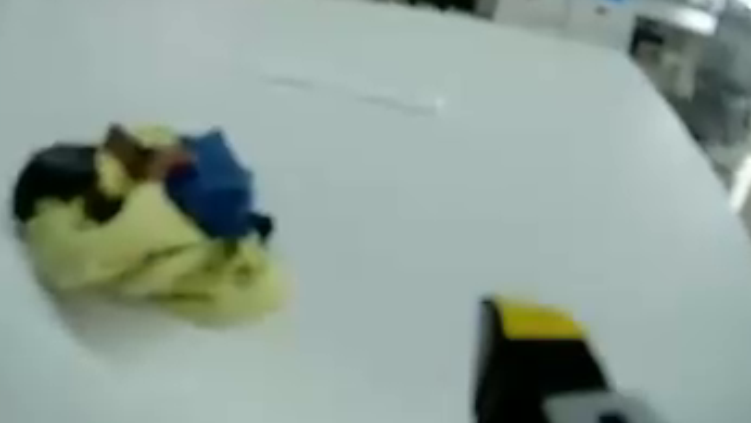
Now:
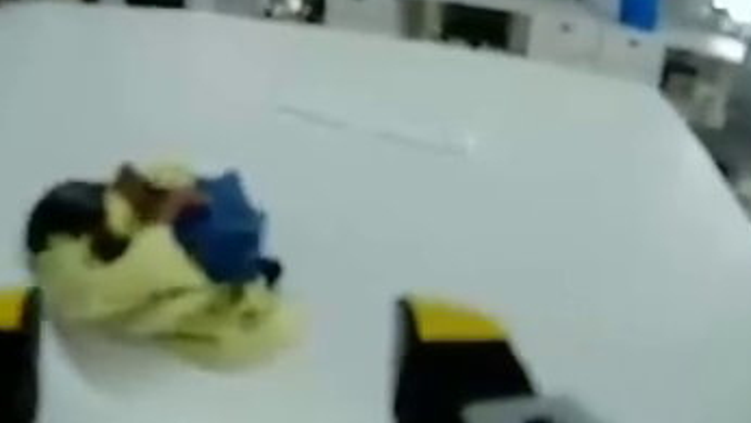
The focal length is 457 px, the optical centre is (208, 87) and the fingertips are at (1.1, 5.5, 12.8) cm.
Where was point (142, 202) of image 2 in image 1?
[133, 162]
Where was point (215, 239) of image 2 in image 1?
[206, 196]
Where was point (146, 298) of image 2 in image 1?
[141, 258]
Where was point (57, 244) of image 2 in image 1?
[46, 209]
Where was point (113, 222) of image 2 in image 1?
[107, 182]
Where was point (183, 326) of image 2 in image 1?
[179, 285]
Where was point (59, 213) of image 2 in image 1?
[47, 179]
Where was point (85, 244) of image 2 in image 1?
[78, 206]
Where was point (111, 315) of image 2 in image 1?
[107, 278]
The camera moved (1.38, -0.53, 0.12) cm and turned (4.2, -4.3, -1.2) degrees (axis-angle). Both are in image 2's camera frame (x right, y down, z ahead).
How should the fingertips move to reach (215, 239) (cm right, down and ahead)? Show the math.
Match in image 1: (206, 196)
Lens distortion: small
Corrected for the turn = (206, 196) rotated by (-4.2, 4.3, 1.2) degrees = (238, 233)
Parallax in x = 238 - 215 = 23 px
Pixels from centre = 238 - 208 = 30 px
Depth = (focal length × move right - pixels from centre × move ahead) / parallax = (457 × 1.38 - 30 × 0.12) / 23 = (630.66 - 3.6) / 23 = 627.06 / 23 = 27.3 cm
Right of the camera ≈ 0.5 cm
Down from the camera ≈ 9.4 cm
Offset = (right, down, depth) - fingertips = (0.5, 9.4, 27.3) - (1.1, 5.5, 12.8) = (-0.6, 3.9, 14.5) cm
Would the fingertips close on that exact spot? no
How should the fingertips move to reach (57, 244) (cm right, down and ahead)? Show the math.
Match in image 1: (46, 209)
Lens distortion: significant, but it mostly cancels in the depth
Corrected for the turn = (46, 209) rotated by (-4.2, 4.3, 1.2) degrees = (78, 239)
Parallax in x = 78 - 57 = 21 px
Pixels from centre = 78 - 208 = -130 px
Depth = (focal length × move right - pixels from centre × move ahead) / parallax = (457 × 1.38 - (-130) × 0.12) / 21 = (630.66 - (-15.6)) / 21 = 646.26 / 21 = 30.8 cm
Right of the camera ≈ -11.0 cm
Down from the camera ≈ 11.5 cm
Offset = (right, down, depth) - fingertips = (-11.0, 11.5, 30.8) - (1.1, 5.5, 12.8) = (-12.1, 6.0, 18.0) cm
Would the fingertips close on that exact spot? no
